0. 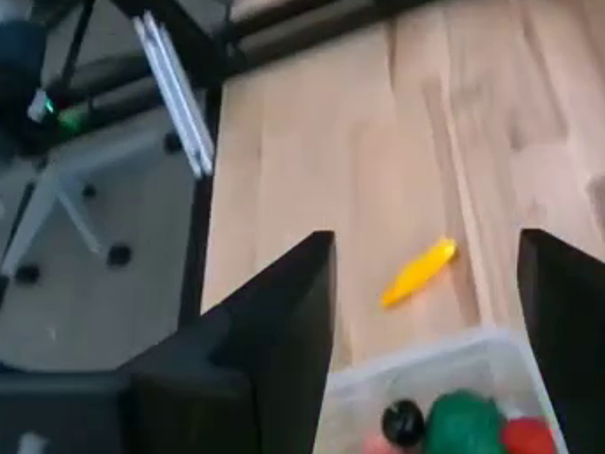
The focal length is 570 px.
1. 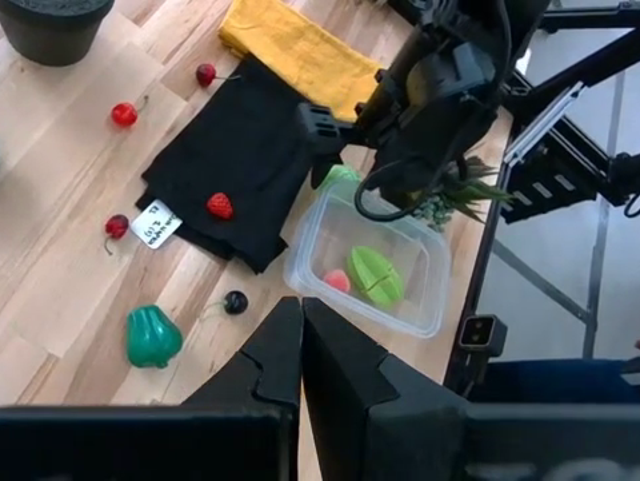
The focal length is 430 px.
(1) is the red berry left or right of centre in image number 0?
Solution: right
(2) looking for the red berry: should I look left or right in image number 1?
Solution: left
